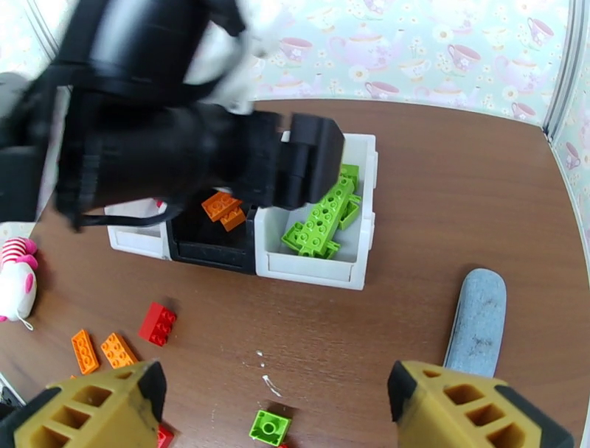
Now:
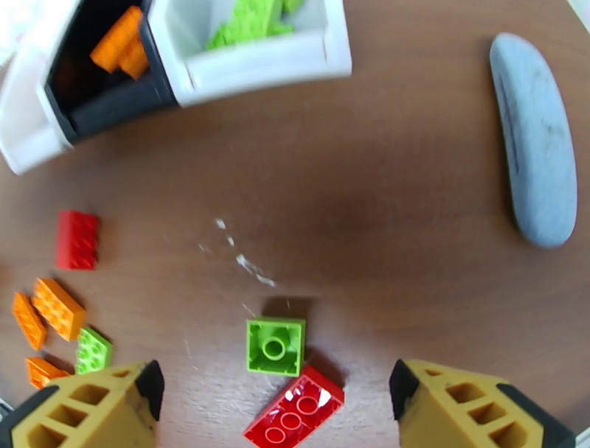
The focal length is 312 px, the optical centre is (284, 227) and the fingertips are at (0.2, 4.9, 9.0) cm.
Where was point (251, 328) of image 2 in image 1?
[260, 414]
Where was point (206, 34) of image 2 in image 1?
[284, 229]
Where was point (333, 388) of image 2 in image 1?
out of view
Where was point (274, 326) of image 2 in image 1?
[273, 417]
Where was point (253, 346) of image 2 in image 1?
[256, 424]
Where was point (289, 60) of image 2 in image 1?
[328, 273]
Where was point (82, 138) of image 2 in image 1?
[182, 260]
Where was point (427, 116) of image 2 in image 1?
[402, 322]
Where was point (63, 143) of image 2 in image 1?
[166, 256]
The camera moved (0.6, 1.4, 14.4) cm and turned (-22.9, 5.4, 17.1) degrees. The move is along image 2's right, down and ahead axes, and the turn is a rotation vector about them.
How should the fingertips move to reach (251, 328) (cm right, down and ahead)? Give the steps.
In image 1: (260, 414)
Lens distortion: too large to triangulate
Depth by eye ≈ 17.4 cm
Right of the camera ≈ -1.9 cm
Down from the camera ≈ 5.8 cm
From the fingertips = (right, down, depth) − fingertips = (-1.9, 5.8, 17.4) − (0.2, 4.9, 9.0) = (-2.1, 0.9, 8.4) cm
Would closing now pinch that exact spot? no
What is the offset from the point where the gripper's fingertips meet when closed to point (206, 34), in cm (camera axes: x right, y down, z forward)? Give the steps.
In image 1: (284, 229)
Lens distortion: too large to triangulate
Depth by eye ≈ 21.7 cm
Right of the camera ≈ -6.6 cm
Down from the camera ≈ -16.4 cm
From the fingertips = (right, down, depth) − fingertips = (-6.6, -16.4, 21.7) − (0.2, 4.9, 9.0) = (-6.8, -21.3, 12.7) cm
Would closing now pinch that exact spot? no
